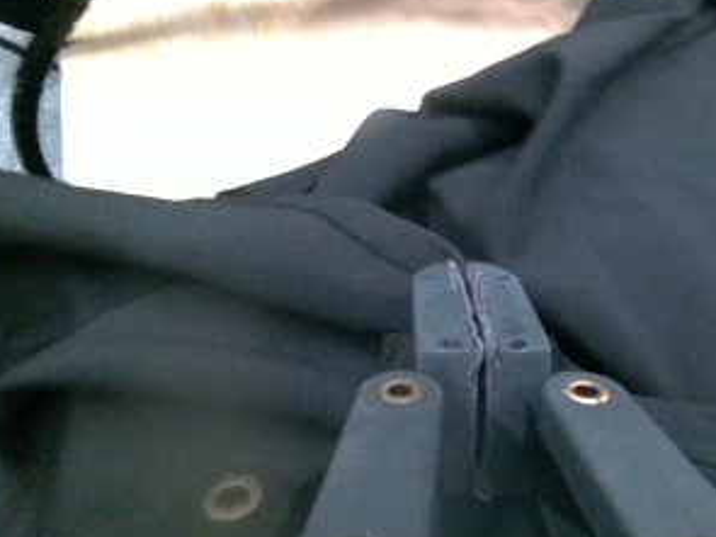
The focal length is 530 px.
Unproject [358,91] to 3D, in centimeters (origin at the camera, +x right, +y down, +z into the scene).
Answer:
(0.1, -6.8, 20.4)

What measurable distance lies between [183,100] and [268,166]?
5.4 centimetres

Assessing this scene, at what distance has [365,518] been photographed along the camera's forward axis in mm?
52

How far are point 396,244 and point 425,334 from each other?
7.1 centimetres

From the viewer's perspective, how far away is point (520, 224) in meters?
0.17

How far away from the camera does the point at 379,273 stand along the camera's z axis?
0.15 m

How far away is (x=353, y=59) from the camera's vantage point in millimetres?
215

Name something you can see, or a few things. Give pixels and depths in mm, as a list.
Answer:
- cloth (265, 244): 161 mm

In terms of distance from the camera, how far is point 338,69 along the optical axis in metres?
0.21

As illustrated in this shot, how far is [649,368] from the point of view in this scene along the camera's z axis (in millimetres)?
139

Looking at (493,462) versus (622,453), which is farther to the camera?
(493,462)

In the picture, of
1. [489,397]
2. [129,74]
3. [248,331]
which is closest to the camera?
[489,397]

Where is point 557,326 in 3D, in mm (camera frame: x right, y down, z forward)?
(59, 17, 151)

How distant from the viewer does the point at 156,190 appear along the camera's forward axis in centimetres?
19.0

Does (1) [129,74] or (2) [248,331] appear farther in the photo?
(1) [129,74]

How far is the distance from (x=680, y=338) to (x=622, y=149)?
0.08 metres

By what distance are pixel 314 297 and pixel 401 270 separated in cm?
2.6

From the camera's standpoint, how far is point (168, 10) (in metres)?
0.25
